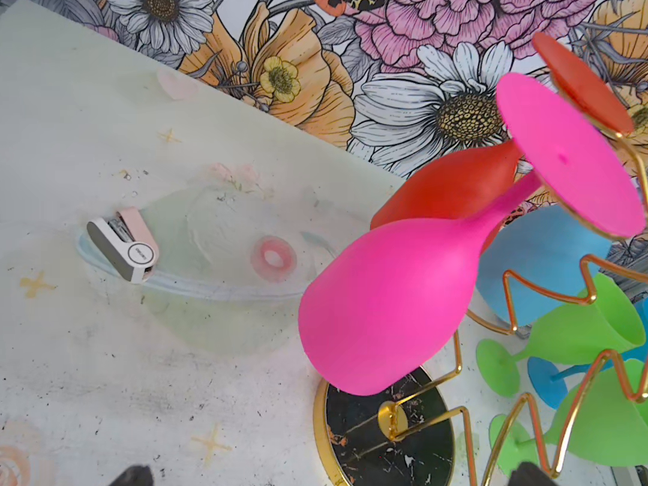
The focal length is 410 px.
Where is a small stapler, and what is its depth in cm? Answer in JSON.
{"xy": [122, 236], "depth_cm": 35.9}
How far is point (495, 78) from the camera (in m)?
0.57
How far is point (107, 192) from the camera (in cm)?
40.0
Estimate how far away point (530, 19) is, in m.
0.51
